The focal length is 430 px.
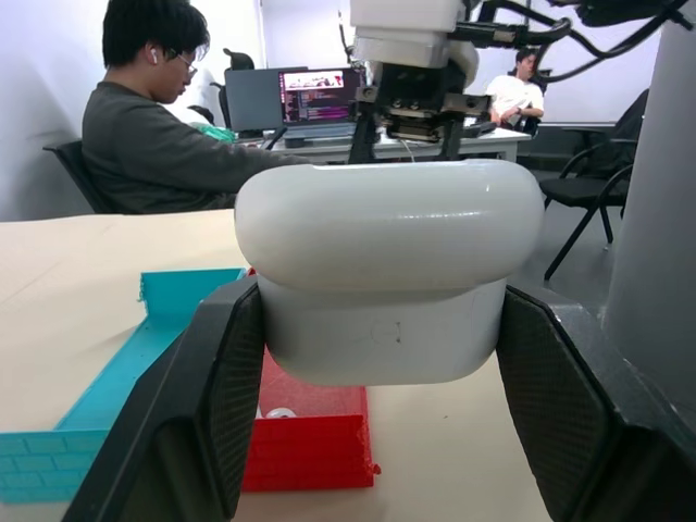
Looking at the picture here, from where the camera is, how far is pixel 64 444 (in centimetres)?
17.4

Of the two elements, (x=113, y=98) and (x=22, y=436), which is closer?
(x=22, y=436)

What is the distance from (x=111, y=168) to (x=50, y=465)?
0.842 meters

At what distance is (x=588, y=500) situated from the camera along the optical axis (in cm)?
6.3

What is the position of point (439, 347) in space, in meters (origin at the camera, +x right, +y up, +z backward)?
(0.019, -0.017, -0.086)

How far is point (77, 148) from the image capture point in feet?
2.951

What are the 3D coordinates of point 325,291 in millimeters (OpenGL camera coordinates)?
(-4, -5, -80)

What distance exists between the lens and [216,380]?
6.4cm

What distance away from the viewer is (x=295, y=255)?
7.3 centimetres

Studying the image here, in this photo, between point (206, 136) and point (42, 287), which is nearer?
point (42, 287)

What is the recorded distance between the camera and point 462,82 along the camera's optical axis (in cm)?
24.6

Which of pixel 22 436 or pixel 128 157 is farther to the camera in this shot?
pixel 128 157

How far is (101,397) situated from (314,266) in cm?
24.4

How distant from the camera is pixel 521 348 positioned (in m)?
0.083

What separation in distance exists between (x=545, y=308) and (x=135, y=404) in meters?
0.070

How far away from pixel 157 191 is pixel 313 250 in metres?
0.954

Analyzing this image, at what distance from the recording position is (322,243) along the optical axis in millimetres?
72
